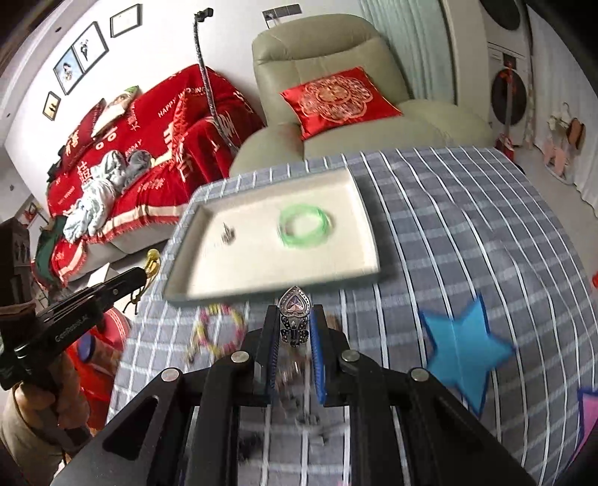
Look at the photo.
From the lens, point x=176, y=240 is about 42.0 cm away.
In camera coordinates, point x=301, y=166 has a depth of 45.6 cm.
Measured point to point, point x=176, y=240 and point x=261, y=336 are 40.3 cm apart.
